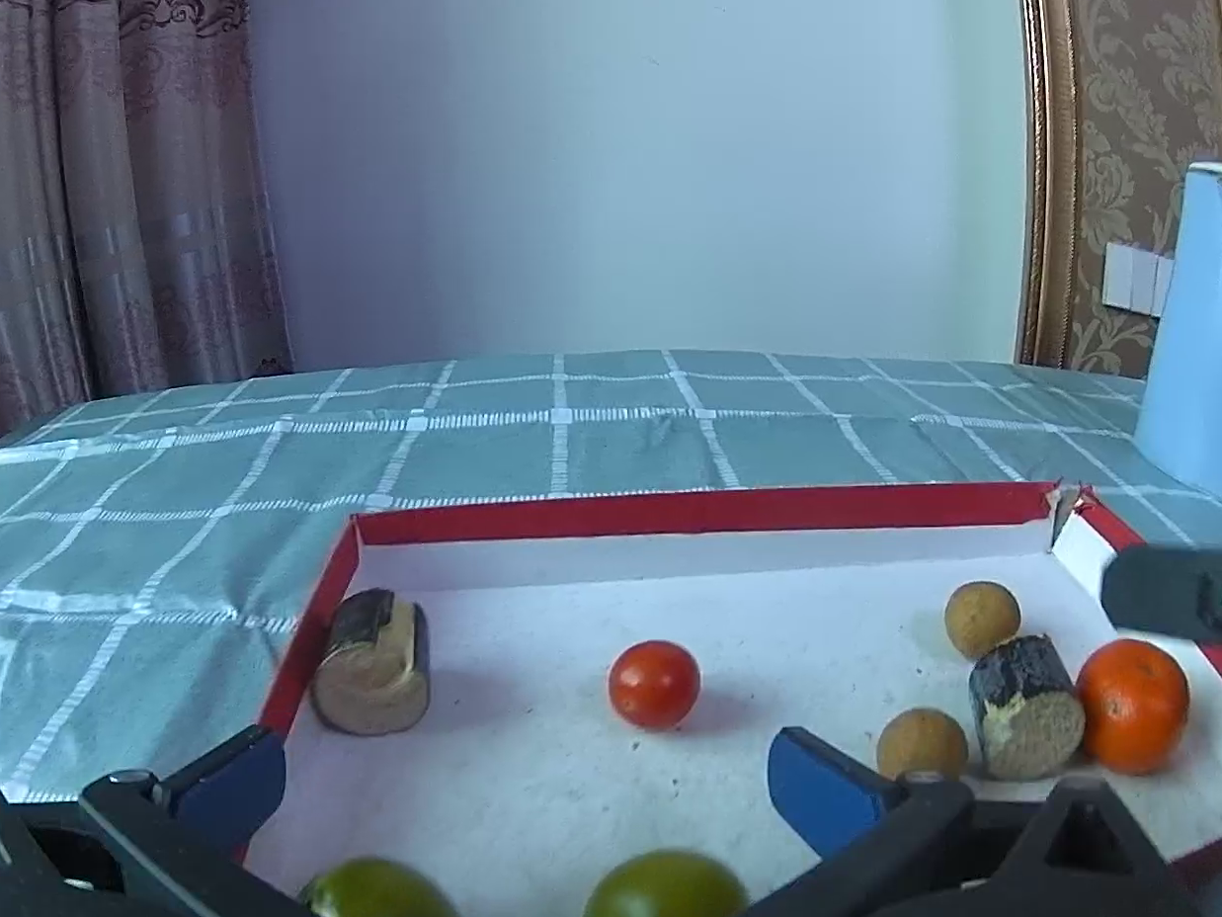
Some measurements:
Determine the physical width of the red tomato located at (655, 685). ~2.7 cm
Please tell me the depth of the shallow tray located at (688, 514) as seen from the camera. ~27.9 cm
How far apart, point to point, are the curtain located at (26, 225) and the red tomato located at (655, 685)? ~92.0 cm
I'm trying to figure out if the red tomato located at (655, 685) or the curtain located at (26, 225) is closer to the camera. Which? The red tomato
